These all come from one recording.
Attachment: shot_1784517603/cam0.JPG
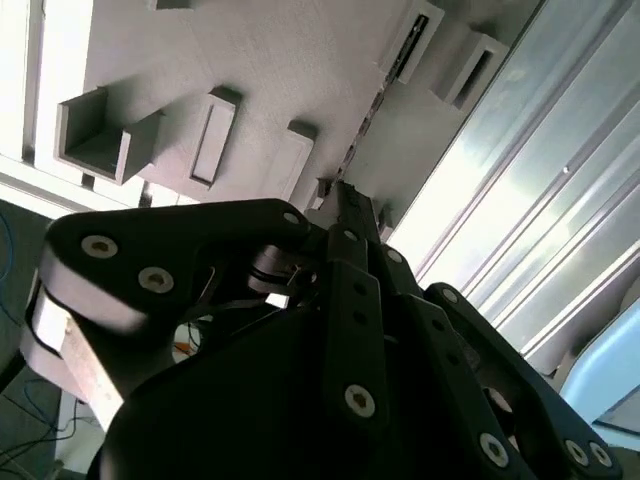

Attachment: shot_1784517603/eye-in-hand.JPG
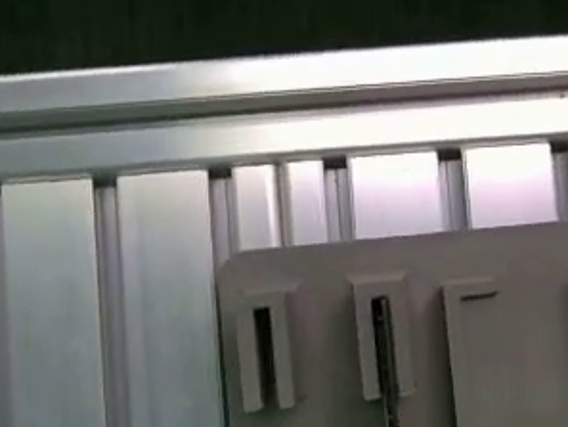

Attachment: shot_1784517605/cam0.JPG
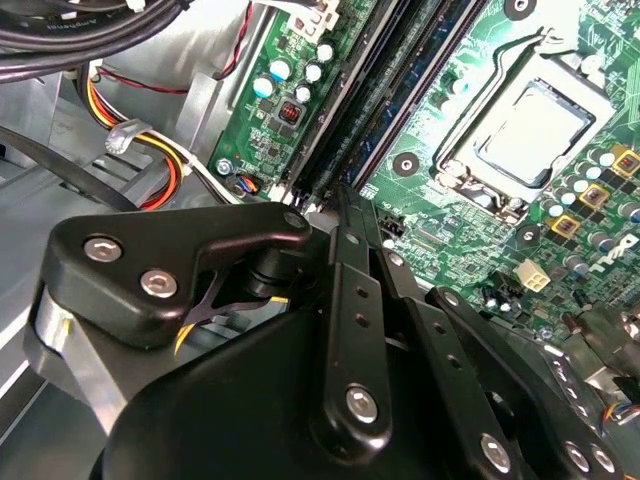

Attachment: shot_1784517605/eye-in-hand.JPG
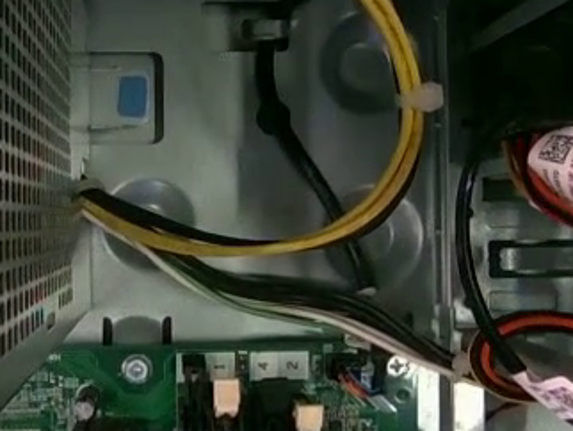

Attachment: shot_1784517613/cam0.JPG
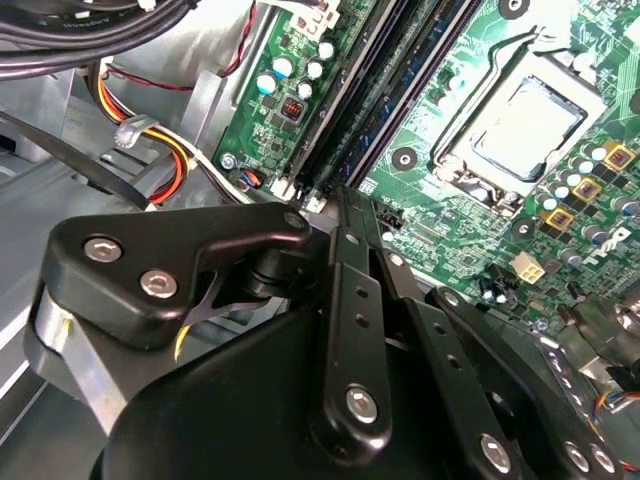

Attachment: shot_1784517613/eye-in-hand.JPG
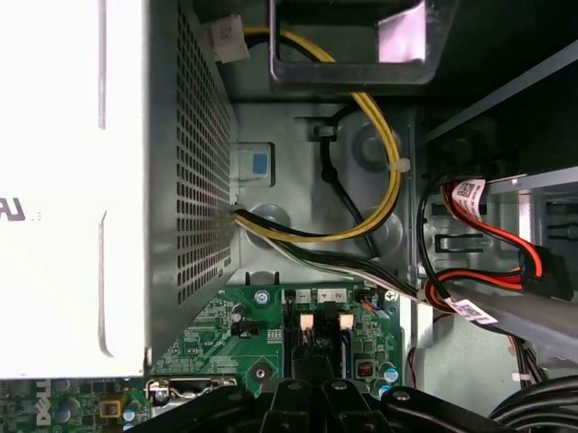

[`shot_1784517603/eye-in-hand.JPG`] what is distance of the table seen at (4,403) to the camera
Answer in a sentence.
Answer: I'd estimate 26.4 centimeters.
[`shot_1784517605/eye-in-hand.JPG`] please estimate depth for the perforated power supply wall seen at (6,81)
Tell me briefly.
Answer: Roughly 9.6 centimeters.
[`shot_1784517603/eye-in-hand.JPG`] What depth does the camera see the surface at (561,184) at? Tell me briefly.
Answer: 25.5 centimeters from the camera.
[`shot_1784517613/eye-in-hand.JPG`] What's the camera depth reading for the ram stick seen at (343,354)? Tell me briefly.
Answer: Depth: 18.9 centimeters.
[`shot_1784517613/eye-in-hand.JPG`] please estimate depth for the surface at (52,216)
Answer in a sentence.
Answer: The camera is 6.1 centimeters from the surface at (52,216).
